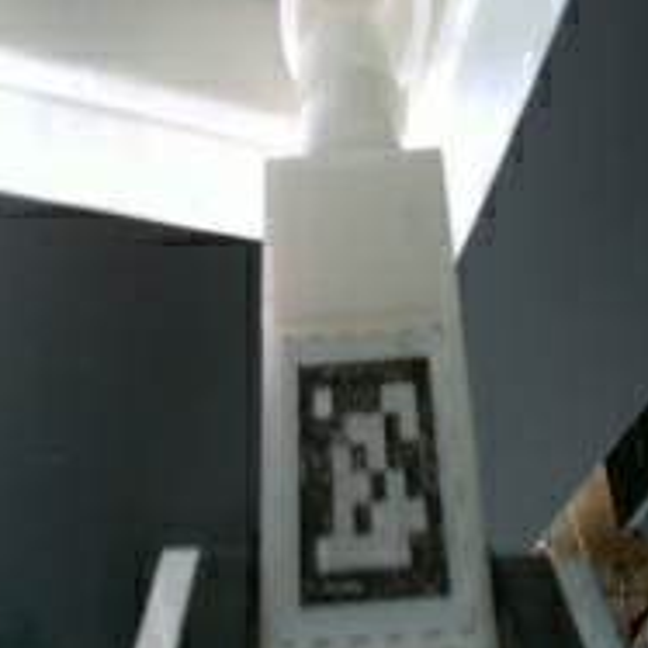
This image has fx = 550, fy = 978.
Which is nearer to us in this shot, pixel [181, 424] or pixel [60, 566]?
Pixel [181, 424], I think.
Report the depth value at pixel [53, 15].
About 12.6 cm from the camera.
How far from the camera would you say pixel [199, 355] is?
Around 22.8 cm.
How far into the scene is pixel [202, 452], counting from the camera?
26.6 cm.
Pixel [181, 424] to pixel [181, 161], how far?
Looks like 12.8 cm.
Now find how far pixel [202, 452] is from pixel [199, 355].
4.8 cm
Of pixel [19, 590] and pixel [181, 161], which lies nearer to the camera?
pixel [181, 161]
Measure the straight-line distance from pixel [60, 566] to pixel [53, 15].
That's roughly 24.2 cm.
